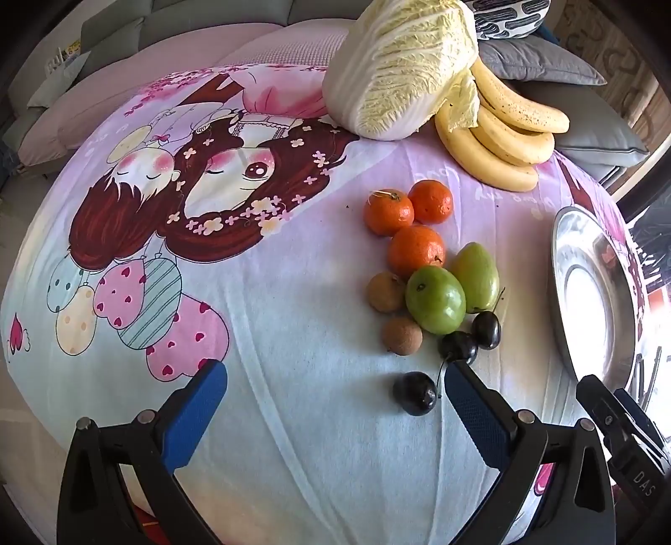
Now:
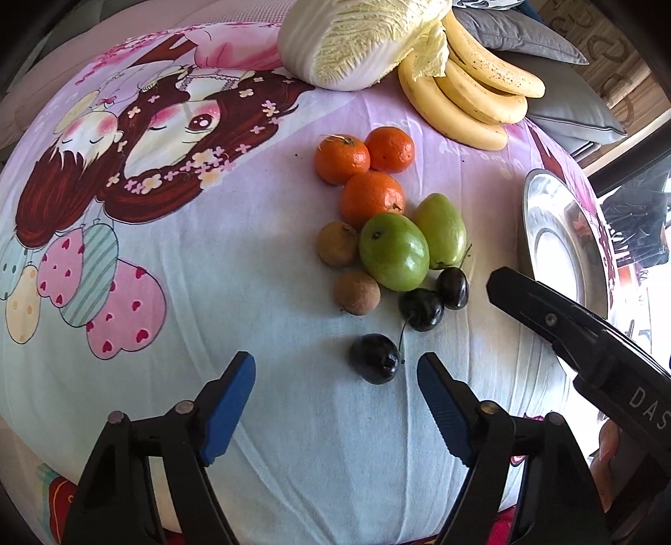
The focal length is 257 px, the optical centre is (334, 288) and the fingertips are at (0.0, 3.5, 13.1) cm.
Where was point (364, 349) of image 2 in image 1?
[406, 385]
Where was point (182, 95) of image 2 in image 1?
[236, 140]
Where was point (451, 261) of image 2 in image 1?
[485, 306]
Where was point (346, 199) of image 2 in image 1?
[393, 251]
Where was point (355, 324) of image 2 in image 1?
[399, 363]
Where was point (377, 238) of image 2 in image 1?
[421, 289]
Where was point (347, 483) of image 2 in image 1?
[381, 505]
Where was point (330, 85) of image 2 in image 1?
[374, 136]
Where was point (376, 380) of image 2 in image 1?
[415, 412]
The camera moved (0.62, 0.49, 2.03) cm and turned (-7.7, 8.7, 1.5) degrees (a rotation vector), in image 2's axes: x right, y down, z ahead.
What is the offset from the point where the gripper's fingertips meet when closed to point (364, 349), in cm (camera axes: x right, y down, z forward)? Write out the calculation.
In image 1: (406, 385)
Lens distortion: small
With the camera's turn undone = (406, 385) rotated by (7.7, -8.7, -1.5) degrees = (365, 344)
Parallax in y = 344 - 349 = -5 px, too small to triangulate
Estimated depth ≈ 13.1 cm
Right of the camera = (x - centre x) · depth / focal length = (364 - 334) · 13.1 / 257 = 1.5 cm
Down from the camera = (y - centre y) · depth / focal length = (349 - 288) · 13.1 / 257 = 3.1 cm
Offset = (right, down, depth) - fingertips = (1.5, 3.1, 13.1) - (0.0, 3.5, 13.1) = (1.5, -0.4, 0.0) cm
Would closing now pinch that exact spot? yes
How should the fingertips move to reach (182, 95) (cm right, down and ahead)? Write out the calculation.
In image 1: (236, 140)
Lens distortion: too large to triangulate
Estimated depth ≈ 15.0 cm
Right of the camera ≈ -13.5 cm
Down from the camera ≈ -17.2 cm
Offset = (right, down, depth) - fingertips = (-13.5, -17.2, 15.0) - (0.0, 3.5, 13.1) = (-13.5, -20.7, 1.9) cm
Would closing now pinch that exact spot? no
